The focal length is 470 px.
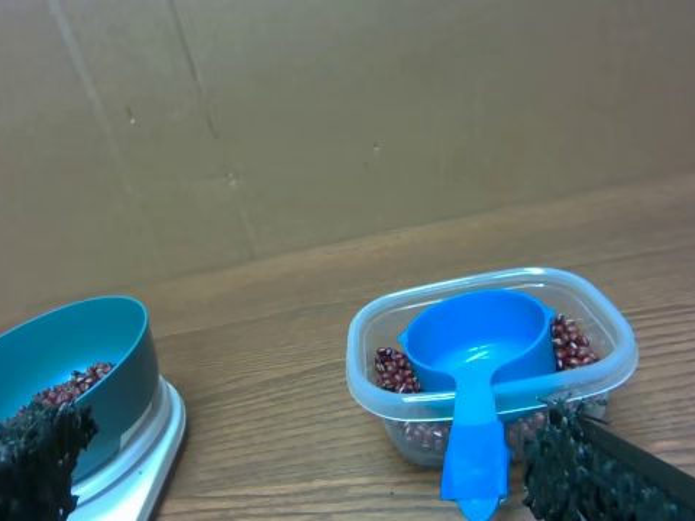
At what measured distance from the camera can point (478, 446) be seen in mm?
206

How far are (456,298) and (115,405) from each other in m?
0.237

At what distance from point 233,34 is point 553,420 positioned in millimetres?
551

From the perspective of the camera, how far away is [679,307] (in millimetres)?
379

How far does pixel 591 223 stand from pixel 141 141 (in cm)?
54.3

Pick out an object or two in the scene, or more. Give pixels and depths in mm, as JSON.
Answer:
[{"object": "blue scoop", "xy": [475, 379], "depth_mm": 248}, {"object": "white scale", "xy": [149, 440], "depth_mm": 322}, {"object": "bright blue bowl", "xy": [34, 382], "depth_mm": 375}, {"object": "brown cardboard wall", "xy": [288, 116], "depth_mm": 568}]

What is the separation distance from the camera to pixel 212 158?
0.592 m

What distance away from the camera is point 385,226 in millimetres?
628

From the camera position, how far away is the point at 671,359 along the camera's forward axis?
33.4 centimetres

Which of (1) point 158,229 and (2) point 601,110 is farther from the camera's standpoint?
(1) point 158,229

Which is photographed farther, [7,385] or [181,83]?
[181,83]

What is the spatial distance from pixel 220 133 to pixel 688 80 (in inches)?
21.19

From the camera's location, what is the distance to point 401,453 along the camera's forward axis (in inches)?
12.27

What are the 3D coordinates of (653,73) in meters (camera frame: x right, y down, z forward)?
(0.338, -0.208, 0.542)

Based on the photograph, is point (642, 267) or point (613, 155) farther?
point (613, 155)

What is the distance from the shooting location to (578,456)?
0.085 meters

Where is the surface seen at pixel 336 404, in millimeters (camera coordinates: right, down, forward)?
(-9, 111, 363)

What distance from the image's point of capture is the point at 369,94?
55.7 centimetres
